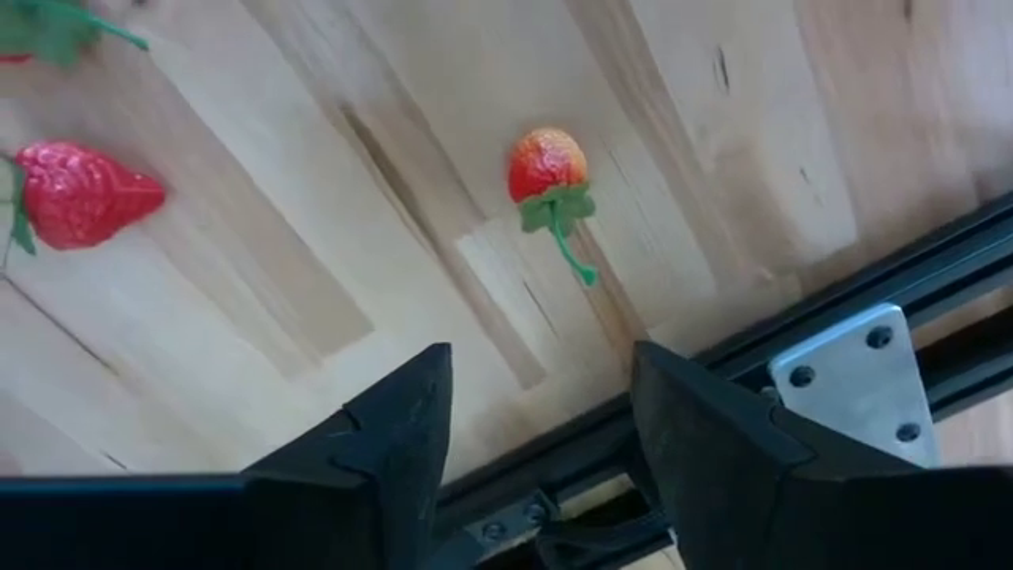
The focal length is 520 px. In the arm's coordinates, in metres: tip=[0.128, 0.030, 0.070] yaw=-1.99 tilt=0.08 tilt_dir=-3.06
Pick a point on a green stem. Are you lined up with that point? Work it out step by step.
Green stem: pixel (564, 244)
Going straight down, the gripper lands at: (524, 237)
Offset right in the picture ≈ 0.014 m
Offset up in the picture ≈ -0.002 m
Picture right, in the arm's axes = (cos(yaw), sin(yaw)) = (cos(-1.99), sin(-1.99)) = (-0.407, -0.913)
Picture up, in the arm's axes = (-sin(yaw), cos(yaw)) = (0.913, -0.407)
Move = offset right × picture right + offset up × picture up = 0.014 × (-0.407, -0.913) + (-0.002) × (0.913, -0.407) = (-0.008, -0.012) m
Target = tip + move = (0.128, 0.030) + (-0.008, -0.012) = (0.120, 0.018) m
Length of the move = √((-0.008)² + (-0.012)²) = 0.014 m
Lined up (within 0.02 m)? 0.014 < 0.02, so yes
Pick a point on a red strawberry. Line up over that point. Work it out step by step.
Red strawberry: pixel (87, 189)
Going straight down, the gripper lands at: (524, 237)
Offset right in the picture ≈ -0.127 m
Offset up in the picture ≈ 0.025 m
Picture right, in the arm's axes = (cos(yaw), sin(yaw)) = (cos(-1.99), sin(-1.99)) = (-0.407, -0.913)
Picture up, in the arm's axes = (-sin(yaw), cos(yaw)) = (0.913, -0.407)
Move = offset right × picture right + offset up × picture up = -0.127 × (-0.407, -0.913) + 0.025 × (0.913, -0.407) = (0.075, 0.106) m
Target = tip + move = (0.128, 0.030) + (0.075, 0.106) = (0.203, 0.136) m
Length of the move = √(0.075² + 0.106²) = 0.130 m
Lined up before moving (within 0.02 m)? 0.130 ≥ 0.02, so no
